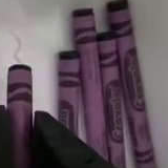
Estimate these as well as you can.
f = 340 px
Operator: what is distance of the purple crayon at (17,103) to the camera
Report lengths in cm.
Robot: Roughly 10.2 centimeters
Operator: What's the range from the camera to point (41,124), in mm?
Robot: Roughly 91 millimeters
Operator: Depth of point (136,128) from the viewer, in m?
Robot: Roughly 0.164 meters
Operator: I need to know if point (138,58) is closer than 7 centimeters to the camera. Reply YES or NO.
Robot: NO
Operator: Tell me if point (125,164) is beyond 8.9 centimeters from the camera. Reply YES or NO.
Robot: YES
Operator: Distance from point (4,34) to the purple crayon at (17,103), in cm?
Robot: Roughly 4.1 centimeters
